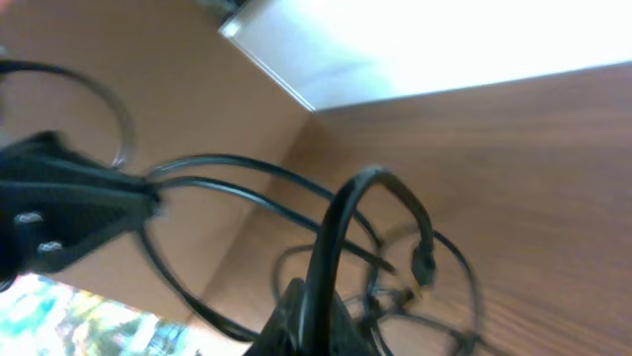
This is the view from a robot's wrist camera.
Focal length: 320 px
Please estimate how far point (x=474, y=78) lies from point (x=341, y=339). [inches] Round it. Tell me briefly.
They're about 27 inches apart.
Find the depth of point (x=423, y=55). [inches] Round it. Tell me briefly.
Somewhere near 26 inches.
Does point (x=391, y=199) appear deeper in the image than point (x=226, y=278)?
no
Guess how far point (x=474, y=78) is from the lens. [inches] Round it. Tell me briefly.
Its depth is about 25 inches.
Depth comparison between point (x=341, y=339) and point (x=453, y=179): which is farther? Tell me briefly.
Point (x=453, y=179).
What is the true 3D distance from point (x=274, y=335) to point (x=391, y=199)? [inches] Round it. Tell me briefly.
24 inches or so.
